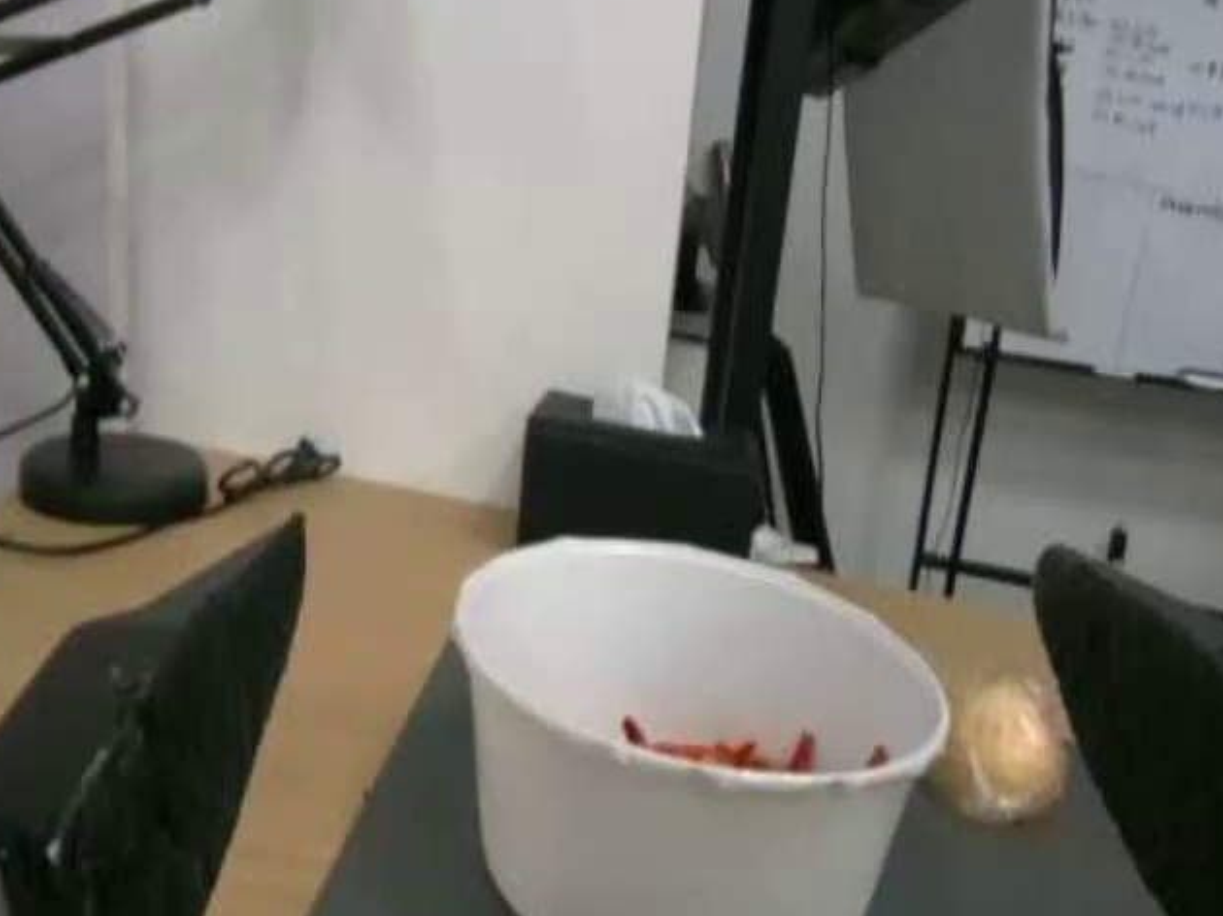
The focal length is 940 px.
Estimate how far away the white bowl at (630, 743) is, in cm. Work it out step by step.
Actual size ≈ 18.1 cm
Edge pixels: (470, 671), (885, 860)
Size in pixels = √((885 − 470)² + (860 − 671)²) = 456 px
Distance from the camera = focal length × actual size / size in pixels = 940 × 18.1 / 456 = 37.3 cm
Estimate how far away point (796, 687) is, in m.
0.52
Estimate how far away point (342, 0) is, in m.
0.85
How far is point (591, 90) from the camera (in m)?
0.84
